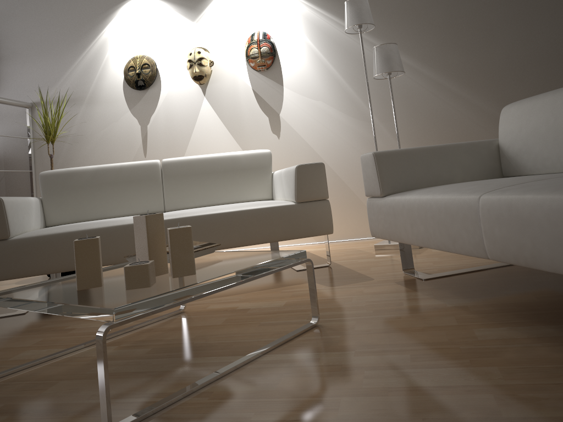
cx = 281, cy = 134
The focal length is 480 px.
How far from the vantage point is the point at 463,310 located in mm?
1580

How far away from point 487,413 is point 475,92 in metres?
2.98

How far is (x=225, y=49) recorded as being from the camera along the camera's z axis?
405 centimetres

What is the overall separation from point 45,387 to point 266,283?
123cm

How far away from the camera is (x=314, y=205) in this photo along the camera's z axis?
2577 mm

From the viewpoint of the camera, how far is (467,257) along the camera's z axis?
246 centimetres

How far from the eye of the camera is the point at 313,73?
12.7 feet

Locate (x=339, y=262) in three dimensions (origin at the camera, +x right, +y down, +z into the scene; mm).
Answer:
(335, 741, 2778)

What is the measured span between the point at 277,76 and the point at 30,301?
2.88 m

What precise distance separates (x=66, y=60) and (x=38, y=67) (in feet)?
0.96

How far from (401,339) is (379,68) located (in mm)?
2016

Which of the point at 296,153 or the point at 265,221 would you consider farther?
the point at 296,153

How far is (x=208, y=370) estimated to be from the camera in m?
1.31

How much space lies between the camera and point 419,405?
0.97 meters

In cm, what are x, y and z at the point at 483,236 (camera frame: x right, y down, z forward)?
(59, 30, 140)

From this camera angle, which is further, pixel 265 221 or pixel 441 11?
pixel 441 11

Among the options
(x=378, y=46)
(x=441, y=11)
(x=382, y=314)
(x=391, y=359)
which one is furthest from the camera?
(x=441, y=11)

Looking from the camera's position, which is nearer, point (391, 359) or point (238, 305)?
point (391, 359)

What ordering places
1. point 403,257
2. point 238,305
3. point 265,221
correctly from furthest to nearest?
point 265,221
point 403,257
point 238,305

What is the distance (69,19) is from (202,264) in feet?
11.9

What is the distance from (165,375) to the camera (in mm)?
1308

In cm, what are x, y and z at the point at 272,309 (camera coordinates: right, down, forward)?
(-3, 68, 188)

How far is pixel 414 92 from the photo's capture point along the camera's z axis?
3.67m
